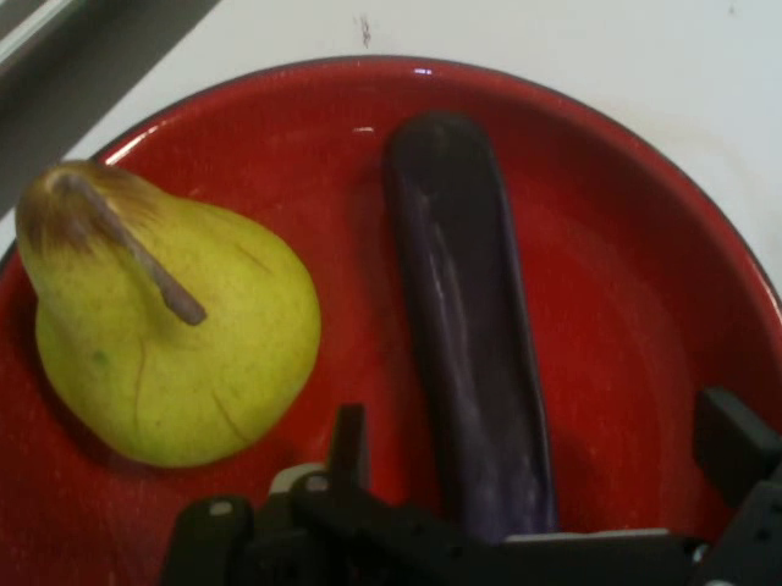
Operator: width of the yellow-green pear near x=165, y=330?
Robot: ~7.4cm
Operator: Which of the purple eggplant near x=472, y=354 and the yellow-green pear near x=165, y=330 is at the front, depth-wise?
Robot: The yellow-green pear
Operator: For the log: distance between the yellow-green pear near x=165, y=330 and the purple eggplant near x=472, y=354?
Robot: ~8.7cm
